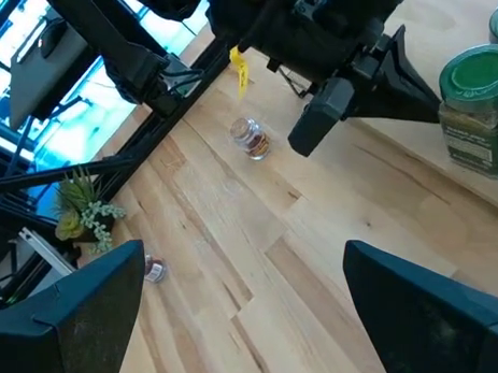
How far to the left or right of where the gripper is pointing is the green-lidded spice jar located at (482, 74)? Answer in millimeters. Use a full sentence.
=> Measured left/right from the fingertips, the green-lidded spice jar located at (482, 74) sits 162 mm right.
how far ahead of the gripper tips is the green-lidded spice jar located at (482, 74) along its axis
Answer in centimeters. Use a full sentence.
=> The forward distance from the fingertips along the tool axis to the green-lidded spice jar located at (482, 74) is 14.0 cm.
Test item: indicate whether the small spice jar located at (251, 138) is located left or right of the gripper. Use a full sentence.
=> With the gripper as reference, the small spice jar located at (251, 138) sits to the right.
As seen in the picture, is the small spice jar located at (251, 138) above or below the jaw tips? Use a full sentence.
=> In the picture, the small spice jar located at (251, 138) is above the jaw tips.
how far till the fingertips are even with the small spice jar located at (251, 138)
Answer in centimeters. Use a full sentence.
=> Looking down the gripper's axis, the fingertips are behind the small spice jar located at (251, 138) by 39.6 cm.
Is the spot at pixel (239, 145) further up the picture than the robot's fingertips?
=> Yes.
